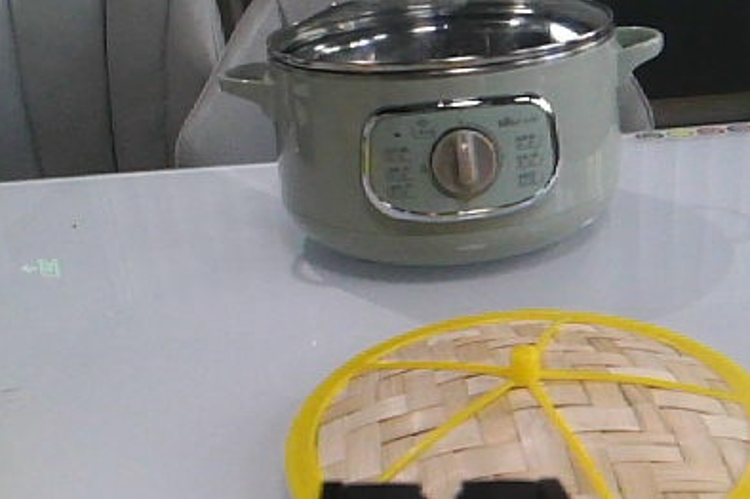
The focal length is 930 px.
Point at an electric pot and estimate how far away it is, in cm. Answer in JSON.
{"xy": [444, 111], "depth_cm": 55.6}
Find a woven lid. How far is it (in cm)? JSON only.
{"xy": [659, 435], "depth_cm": 39.2}
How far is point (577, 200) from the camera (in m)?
0.61
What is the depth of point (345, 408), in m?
0.44
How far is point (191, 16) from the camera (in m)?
1.44
